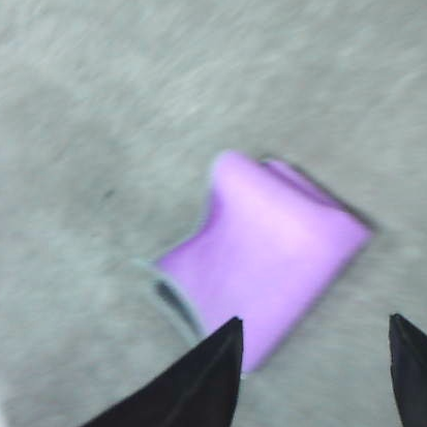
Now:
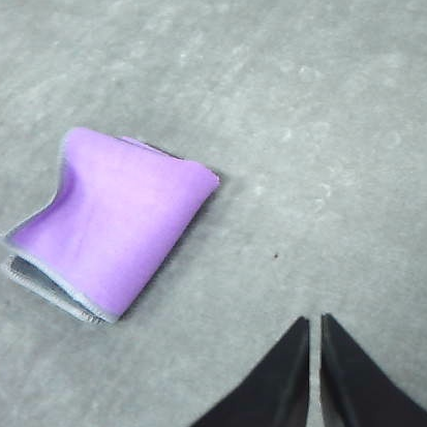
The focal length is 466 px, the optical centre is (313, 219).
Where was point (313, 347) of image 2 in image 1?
on the gripper
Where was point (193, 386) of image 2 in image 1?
out of view
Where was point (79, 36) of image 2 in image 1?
[233, 19]
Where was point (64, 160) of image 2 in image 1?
[213, 186]
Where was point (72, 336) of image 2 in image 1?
hidden
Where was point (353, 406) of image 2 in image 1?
on the gripper
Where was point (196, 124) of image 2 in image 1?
[348, 152]
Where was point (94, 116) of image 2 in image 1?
[243, 123]
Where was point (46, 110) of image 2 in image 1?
[197, 107]
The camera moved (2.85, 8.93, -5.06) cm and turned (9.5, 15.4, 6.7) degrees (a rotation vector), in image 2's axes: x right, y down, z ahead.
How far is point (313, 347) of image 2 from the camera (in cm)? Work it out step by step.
Same point in image 1: it moves with the camera, so can't triangulate
Depth by eye ≈ 11.1 cm
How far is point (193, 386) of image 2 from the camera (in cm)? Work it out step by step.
Same point in image 1: out of view, so can't triangulate
Depth by eye ≈ 28.5 cm
